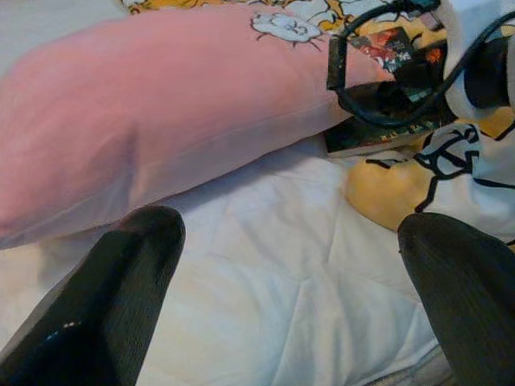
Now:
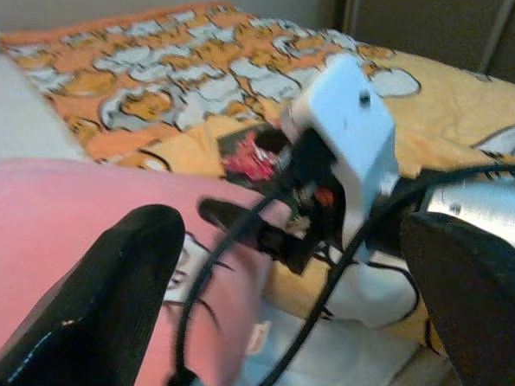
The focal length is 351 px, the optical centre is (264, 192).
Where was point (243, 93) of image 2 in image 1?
[334, 14]
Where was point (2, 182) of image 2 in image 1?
[109, 46]
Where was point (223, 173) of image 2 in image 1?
hidden
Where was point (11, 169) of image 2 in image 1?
[117, 36]
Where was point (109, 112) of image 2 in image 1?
hidden
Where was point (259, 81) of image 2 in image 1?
[349, 3]
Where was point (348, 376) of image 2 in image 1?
hidden
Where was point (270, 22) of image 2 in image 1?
out of view
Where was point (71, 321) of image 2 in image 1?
on the gripper
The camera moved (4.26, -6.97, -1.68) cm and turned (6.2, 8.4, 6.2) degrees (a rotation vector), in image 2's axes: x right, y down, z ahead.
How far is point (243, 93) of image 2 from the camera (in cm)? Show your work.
Same point in image 1: (334, 14)
Lens distortion: small
With the camera's turn undone = (334, 14) rotated by (-6.2, -8.4, -6.2) degrees = (263, 58)
Shift in y = 58 - 93 = -35 px
Pixels from centre = 58 - 192 = -134 px
Depth = (focal length * move down - pixels from centre * move ahead) / shift = (351 * (-6.97) - (-134) * (-1.68)) / (-35) = (-2446.47 - 225.12) / (-35) = -2671.59 / (-35) = 76.3 cm
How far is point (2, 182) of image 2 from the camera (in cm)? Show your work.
Same point in image 1: (109, 46)
Lens distortion: small
With the camera's turn undone = (109, 46) rotated by (-6.2, -8.4, -6.2) degrees = (36, 100)
Shift in y = 100 - 182 = -82 px
Pixels from centre = 100 - 192 = -92 px
Depth = (focal length * move down - pixels from centre * move ahead) / shift = (351 * (-6.97) - (-92) * (-1.68)) / (-82) = (-2446.47 - 154.56) / (-82) = -2601.03 / (-82) = 31.7 cm
